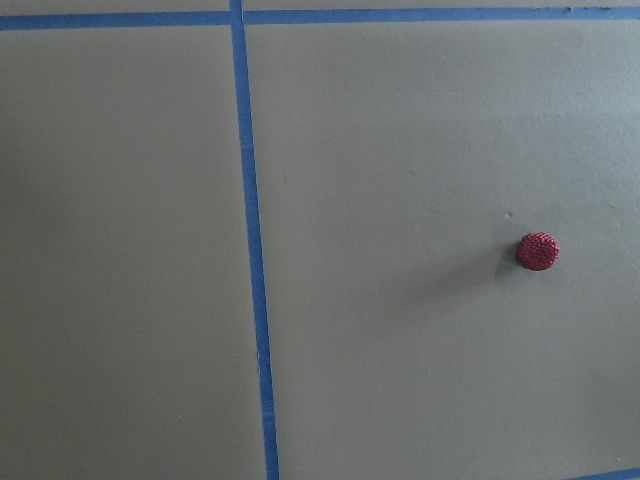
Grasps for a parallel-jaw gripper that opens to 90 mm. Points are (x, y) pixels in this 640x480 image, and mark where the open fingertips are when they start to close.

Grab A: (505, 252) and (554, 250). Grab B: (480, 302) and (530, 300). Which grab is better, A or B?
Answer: A

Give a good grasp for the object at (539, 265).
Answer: [[517, 278], [543, 223]]

